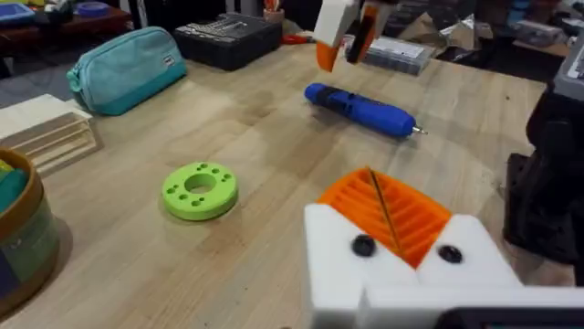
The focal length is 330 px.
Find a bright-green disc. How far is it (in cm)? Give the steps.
Location: (199, 187)
Edges: (161, 191), (236, 191)
Size in pixels = 236 - 161 = 75 px
Actual size: about 8.7 cm
Distance from the camera = focal length * actual size / size in pixels = 330 * 8.7 / 75 = 38.3 cm
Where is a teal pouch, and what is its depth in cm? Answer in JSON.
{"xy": [130, 68], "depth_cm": 56.9}
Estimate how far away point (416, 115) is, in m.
0.62
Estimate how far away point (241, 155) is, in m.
0.49
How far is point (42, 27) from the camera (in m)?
1.18
